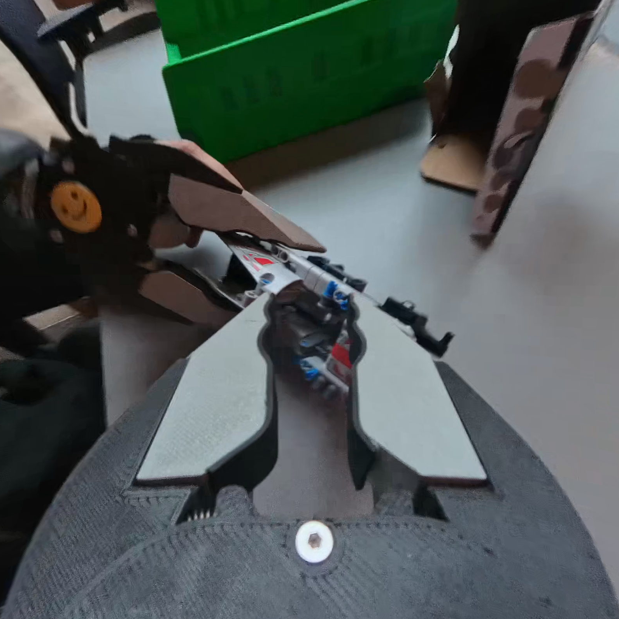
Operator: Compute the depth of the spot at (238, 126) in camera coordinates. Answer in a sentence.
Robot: That's 34 cm.
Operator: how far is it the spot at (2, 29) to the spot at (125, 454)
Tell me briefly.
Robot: About 124 cm.
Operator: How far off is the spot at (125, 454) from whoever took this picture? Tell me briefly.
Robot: Depth: 7 cm.
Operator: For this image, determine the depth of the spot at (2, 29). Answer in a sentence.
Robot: The depth is 81 cm.
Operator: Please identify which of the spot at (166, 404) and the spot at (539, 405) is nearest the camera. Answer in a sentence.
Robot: It's the spot at (166, 404).
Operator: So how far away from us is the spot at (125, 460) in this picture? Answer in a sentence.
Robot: It's roughly 6 cm from the lens.
